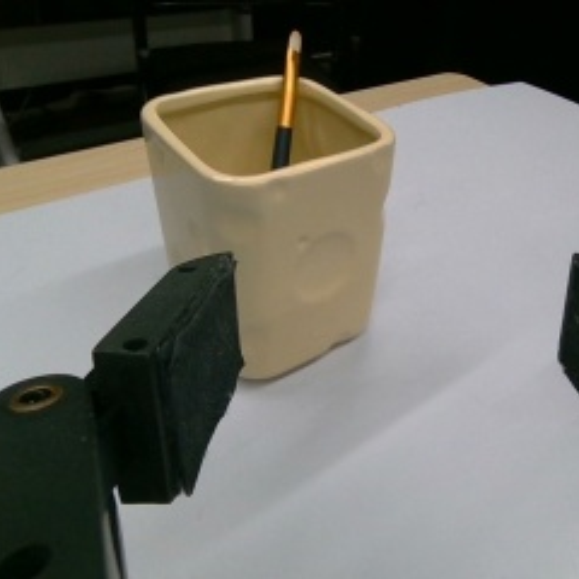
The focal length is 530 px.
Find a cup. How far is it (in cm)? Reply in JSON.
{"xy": [293, 215], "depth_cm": 18.8}
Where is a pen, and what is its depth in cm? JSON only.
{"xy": [281, 143], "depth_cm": 23.7}
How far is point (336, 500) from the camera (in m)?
0.205
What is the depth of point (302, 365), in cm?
25.6
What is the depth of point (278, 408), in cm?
23.6
